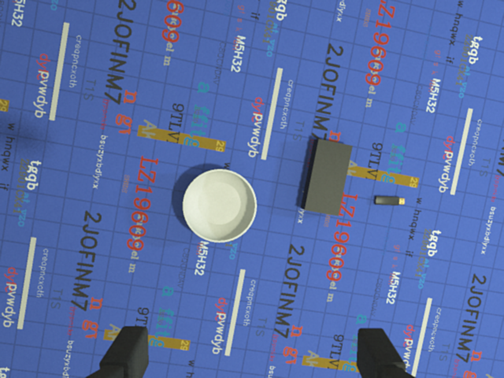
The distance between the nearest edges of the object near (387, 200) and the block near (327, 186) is 5 centimeters.
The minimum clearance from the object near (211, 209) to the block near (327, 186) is 6 centimeters.
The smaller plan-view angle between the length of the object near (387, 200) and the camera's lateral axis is 3 deg.
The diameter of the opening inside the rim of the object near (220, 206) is 8 centimeters.
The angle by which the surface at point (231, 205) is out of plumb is 90 deg.
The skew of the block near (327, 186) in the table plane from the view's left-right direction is 79 deg.
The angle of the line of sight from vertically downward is 8 deg.
